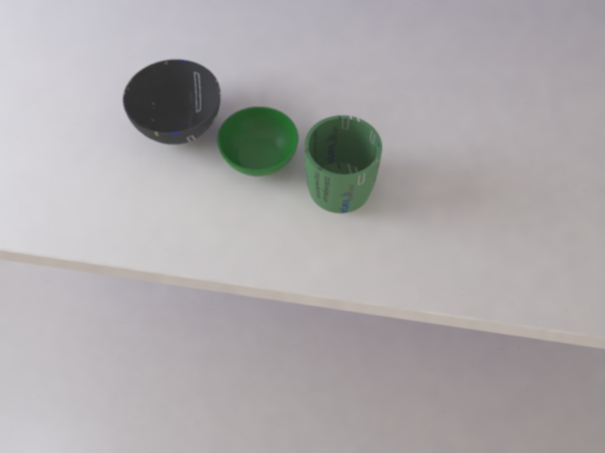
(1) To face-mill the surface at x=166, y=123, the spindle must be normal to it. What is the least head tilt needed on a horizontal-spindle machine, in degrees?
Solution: 90
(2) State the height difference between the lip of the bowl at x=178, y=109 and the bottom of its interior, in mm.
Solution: 60
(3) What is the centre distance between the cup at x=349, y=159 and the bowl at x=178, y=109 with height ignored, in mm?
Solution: 226
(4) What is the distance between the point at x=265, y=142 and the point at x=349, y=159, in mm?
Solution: 110
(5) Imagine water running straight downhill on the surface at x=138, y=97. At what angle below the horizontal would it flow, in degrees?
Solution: 66
